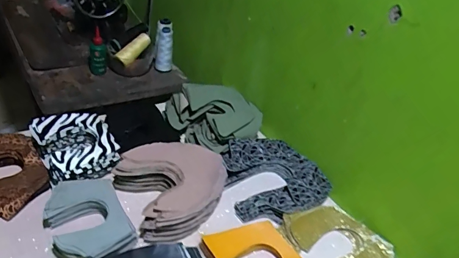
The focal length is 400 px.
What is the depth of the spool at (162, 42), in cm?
105.7
